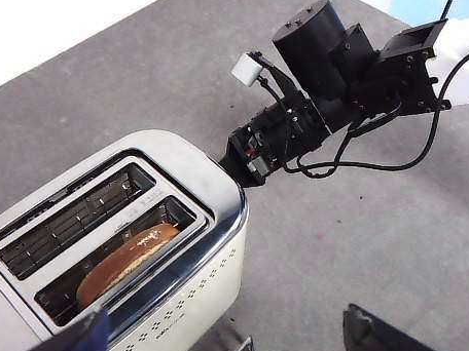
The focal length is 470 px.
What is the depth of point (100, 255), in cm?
38.7
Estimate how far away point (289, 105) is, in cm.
45.8
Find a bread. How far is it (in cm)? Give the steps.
Position in the image: (149, 241)
Opposite edges: (77, 298), (169, 224)
Span in pixels = √((169 − 77)² + (298 − 224)²) = 118 px
Real span ≈ 9.7 cm
Depth = focal length × real span / span in pixels = 470 × 9.7 / 118 = 38.6 cm
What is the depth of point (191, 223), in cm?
40.7
